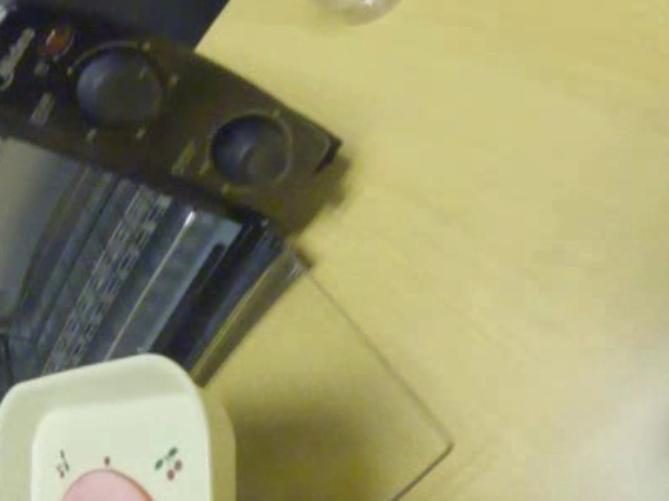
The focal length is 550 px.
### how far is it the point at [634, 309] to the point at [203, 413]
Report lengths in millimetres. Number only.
169

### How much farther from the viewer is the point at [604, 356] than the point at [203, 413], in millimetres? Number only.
56

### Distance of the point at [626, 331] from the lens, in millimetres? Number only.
188

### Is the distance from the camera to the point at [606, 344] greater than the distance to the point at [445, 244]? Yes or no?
no

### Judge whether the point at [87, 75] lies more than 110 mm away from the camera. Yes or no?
yes

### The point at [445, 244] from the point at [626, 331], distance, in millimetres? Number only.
99

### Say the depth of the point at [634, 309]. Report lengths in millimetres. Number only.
189

